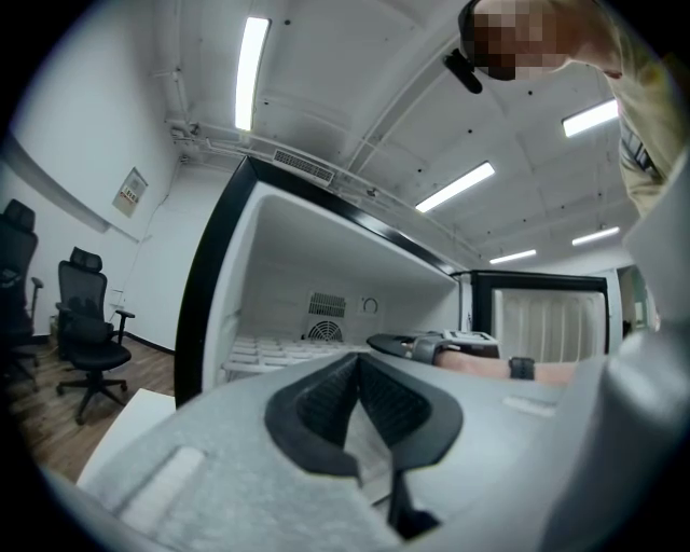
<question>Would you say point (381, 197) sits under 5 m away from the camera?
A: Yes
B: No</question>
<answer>A: Yes</answer>
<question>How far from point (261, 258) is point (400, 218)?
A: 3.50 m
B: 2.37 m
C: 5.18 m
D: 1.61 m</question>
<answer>A: 3.50 m</answer>
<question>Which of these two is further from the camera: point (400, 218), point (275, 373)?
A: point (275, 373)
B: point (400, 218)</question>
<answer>B: point (400, 218)</answer>
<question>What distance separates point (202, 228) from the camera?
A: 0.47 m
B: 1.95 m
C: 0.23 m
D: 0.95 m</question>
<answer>B: 1.95 m</answer>
